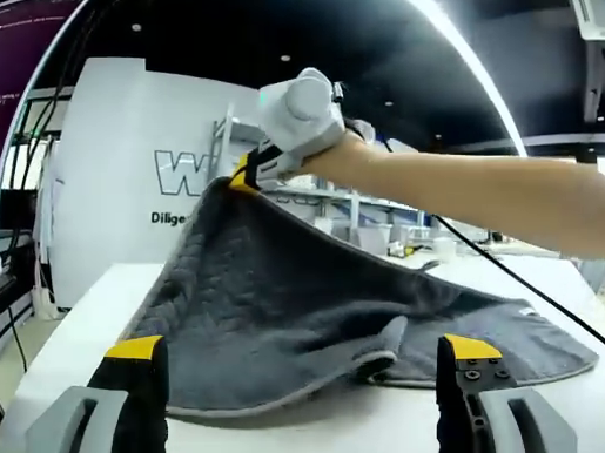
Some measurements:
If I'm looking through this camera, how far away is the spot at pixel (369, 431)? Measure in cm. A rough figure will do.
Around 15 centimetres.
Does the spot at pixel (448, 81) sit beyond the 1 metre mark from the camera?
Yes.
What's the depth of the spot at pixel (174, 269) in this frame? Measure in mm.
Around 279 millimetres.
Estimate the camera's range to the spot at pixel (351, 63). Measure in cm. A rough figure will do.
Around 225 centimetres.
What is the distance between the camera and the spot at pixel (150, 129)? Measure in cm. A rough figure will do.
Around 207 centimetres.
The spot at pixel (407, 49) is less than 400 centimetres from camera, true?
Yes.
